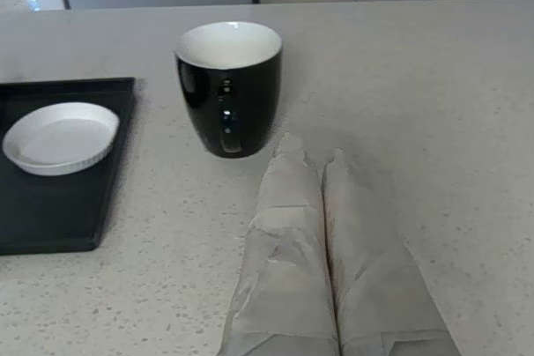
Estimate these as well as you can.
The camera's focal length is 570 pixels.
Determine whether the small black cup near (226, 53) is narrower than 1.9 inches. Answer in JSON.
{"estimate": false}
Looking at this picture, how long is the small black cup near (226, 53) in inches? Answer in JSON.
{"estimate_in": 4.9}
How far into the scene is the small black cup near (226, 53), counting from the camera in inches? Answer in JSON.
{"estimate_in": 19.9}
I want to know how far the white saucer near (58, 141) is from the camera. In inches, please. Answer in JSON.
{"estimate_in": 20.1}
